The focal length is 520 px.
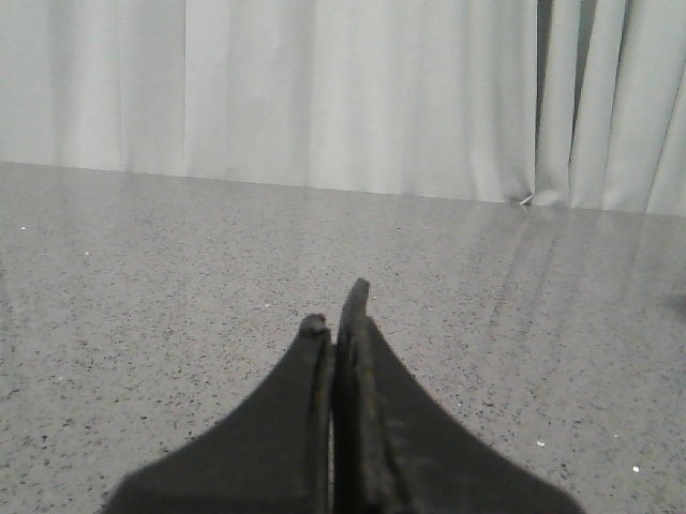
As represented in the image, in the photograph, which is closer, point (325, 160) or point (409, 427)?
point (409, 427)

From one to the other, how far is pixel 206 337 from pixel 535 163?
23.85 inches

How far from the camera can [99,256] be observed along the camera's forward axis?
464 mm

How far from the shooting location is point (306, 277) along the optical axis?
0.45 metres

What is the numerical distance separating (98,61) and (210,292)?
498 mm

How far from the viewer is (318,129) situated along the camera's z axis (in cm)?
77.1

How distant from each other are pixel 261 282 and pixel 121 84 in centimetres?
47.1

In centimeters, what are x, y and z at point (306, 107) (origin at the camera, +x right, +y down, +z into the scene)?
(-5.5, -18.2, 76.1)

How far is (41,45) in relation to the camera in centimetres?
73.3

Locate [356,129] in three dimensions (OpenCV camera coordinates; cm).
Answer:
(1.8, -15.3, 77.2)

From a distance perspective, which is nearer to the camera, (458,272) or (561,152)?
(458,272)

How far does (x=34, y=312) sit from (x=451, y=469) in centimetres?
36.7

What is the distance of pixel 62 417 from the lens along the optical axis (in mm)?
257

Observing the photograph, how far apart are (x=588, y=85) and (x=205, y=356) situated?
0.68m

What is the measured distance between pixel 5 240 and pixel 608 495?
506 millimetres

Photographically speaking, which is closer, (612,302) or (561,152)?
(612,302)

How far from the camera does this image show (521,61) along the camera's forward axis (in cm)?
73.5

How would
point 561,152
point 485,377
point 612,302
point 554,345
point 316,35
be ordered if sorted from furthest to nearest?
point 561,152
point 316,35
point 612,302
point 554,345
point 485,377

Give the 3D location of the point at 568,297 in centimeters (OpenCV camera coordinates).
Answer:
(19.6, 5.6, 46.1)

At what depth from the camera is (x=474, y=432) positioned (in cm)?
27.3

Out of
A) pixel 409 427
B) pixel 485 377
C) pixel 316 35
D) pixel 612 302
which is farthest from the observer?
pixel 316 35

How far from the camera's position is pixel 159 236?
0.53 m

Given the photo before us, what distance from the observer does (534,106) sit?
2.461ft
